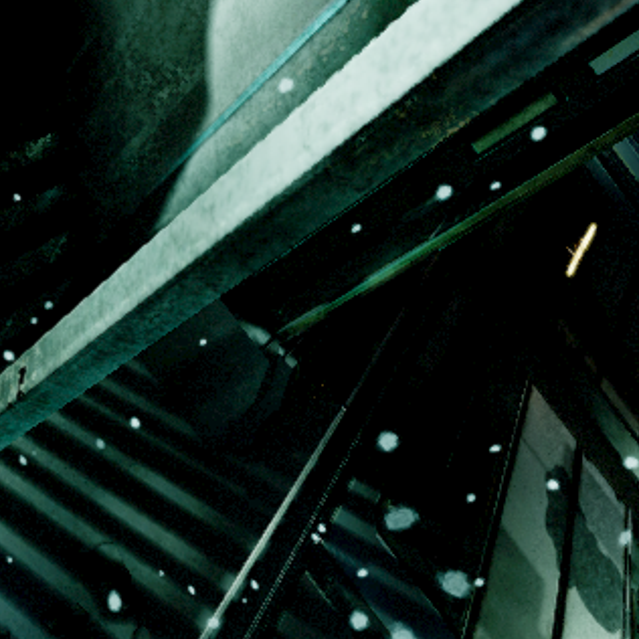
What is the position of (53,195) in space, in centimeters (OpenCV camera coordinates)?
(-106, -49, 240)

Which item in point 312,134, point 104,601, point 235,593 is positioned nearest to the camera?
point 312,134

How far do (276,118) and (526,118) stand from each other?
74 centimetres

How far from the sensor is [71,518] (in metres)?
2.28

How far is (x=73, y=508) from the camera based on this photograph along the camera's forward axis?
2.30 metres

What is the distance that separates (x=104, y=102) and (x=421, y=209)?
1.23 m

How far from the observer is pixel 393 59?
586mm

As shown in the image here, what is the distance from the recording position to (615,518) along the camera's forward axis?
5805mm

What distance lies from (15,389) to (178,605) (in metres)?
1.76

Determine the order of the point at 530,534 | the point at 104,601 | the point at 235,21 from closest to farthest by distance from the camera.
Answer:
the point at 235,21
the point at 104,601
the point at 530,534

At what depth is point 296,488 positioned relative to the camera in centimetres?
323

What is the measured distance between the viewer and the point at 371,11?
1.87 meters

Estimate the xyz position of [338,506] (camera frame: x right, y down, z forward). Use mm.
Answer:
(63, 946, 3407)

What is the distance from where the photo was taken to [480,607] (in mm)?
3915

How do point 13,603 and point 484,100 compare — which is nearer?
point 484,100

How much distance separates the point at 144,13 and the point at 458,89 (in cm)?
188

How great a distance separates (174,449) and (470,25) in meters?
2.49

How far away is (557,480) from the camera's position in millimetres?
5345

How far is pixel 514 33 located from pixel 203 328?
86.0 inches

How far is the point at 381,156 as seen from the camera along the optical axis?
2.08ft

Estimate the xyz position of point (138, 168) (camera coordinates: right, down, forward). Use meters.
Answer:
(-0.71, -0.58, 2.40)

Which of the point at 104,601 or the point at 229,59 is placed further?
the point at 104,601
